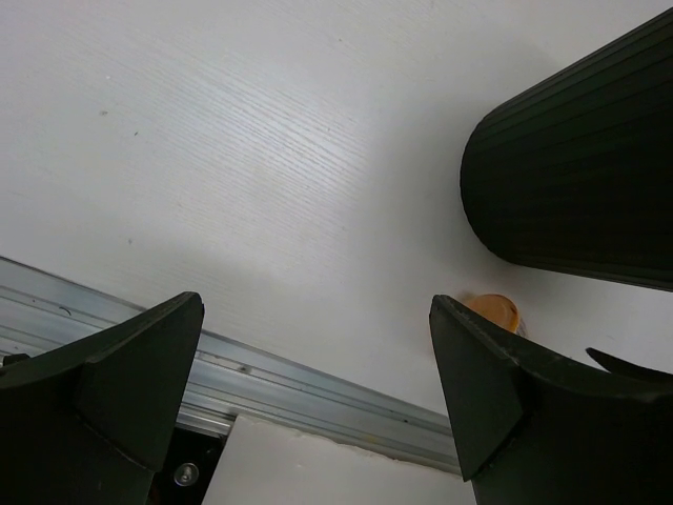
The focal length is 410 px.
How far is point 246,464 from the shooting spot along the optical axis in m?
0.36

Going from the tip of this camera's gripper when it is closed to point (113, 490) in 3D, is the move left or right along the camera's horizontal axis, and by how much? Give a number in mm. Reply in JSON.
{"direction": "left", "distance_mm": 43}

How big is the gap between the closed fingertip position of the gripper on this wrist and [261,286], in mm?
226

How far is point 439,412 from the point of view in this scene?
0.43 metres

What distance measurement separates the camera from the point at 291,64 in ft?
1.21

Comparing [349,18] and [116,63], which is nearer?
[116,63]

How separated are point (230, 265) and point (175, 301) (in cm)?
23.0

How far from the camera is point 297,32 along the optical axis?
0.37 metres

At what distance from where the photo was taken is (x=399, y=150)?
15.87 inches

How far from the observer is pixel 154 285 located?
13.49 inches

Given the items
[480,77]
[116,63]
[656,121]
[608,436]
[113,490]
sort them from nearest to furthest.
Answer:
[608,436]
[113,490]
[656,121]
[116,63]
[480,77]

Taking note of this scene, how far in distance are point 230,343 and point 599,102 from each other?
1.085ft

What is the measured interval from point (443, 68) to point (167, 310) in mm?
392

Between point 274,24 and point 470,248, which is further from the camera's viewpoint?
point 470,248

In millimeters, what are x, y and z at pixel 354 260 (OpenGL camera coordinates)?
(25, -4, -394)

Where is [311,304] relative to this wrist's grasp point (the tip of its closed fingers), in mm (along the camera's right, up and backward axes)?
(-10, -28, -233)

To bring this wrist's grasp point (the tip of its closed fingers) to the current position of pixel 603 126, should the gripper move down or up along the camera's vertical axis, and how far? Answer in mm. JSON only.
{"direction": "up", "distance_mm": 99}

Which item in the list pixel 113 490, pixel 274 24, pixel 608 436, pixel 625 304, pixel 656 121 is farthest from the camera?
pixel 625 304

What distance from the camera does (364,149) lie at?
39.3 centimetres

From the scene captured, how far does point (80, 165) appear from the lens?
324mm

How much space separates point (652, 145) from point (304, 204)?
252mm

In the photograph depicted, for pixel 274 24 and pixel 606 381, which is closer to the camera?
pixel 606 381

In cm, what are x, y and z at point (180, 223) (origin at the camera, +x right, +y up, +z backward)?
(-12.5, 2.8, -34.7)

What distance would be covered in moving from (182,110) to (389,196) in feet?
0.66

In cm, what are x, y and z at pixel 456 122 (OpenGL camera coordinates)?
(13.1, 13.7, -42.1)

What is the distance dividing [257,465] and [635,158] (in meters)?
0.37

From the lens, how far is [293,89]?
0.37 metres
